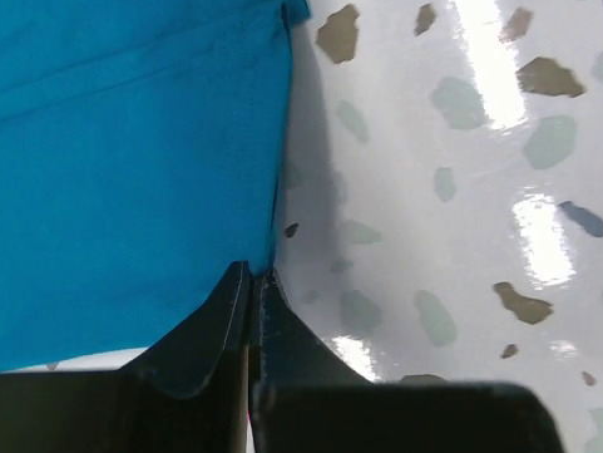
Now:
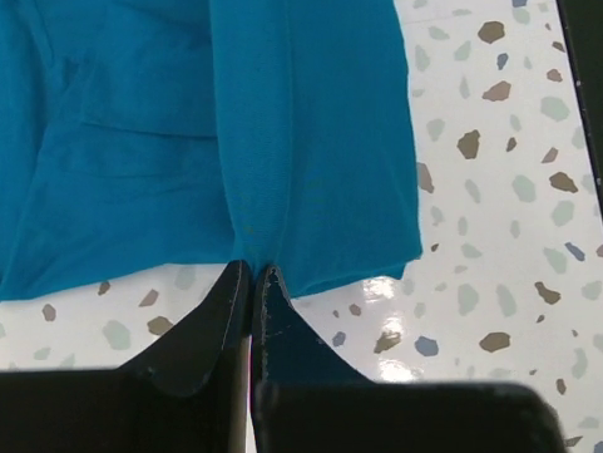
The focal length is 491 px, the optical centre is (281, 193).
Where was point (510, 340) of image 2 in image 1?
hidden
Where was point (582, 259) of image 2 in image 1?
[599, 233]
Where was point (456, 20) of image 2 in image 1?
out of view
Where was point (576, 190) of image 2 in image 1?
[580, 90]
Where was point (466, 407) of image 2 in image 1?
on the gripper
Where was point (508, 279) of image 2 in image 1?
[435, 278]
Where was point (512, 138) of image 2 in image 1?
[426, 6]
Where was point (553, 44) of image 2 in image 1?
out of view
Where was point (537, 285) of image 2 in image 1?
[497, 288]
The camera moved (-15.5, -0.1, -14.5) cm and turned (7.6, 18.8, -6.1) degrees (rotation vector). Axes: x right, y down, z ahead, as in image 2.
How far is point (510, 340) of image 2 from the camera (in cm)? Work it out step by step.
Same point in image 1: hidden, so can't triangulate
Estimated depth ≈ 31.4 cm
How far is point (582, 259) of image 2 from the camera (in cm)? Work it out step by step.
Same point in image 1: (599, 233)
Lens distortion: small
Without the rotation = (599, 233) rotated by (-7.6, -18.8, 6.1) degrees = (401, 312)
Shift in x = 401 - 582 = -181 px
Pixels from centre = 401 - 281 = 120 px
Depth = (focal length * move right - pixels from centre * move ahead) / shift = (491 * (-15.5) - 120 * (-14.5)) / (-181) = (-7610.5 - (-1740)) / (-181) = -5870.5 / (-181) = 32.4 cm
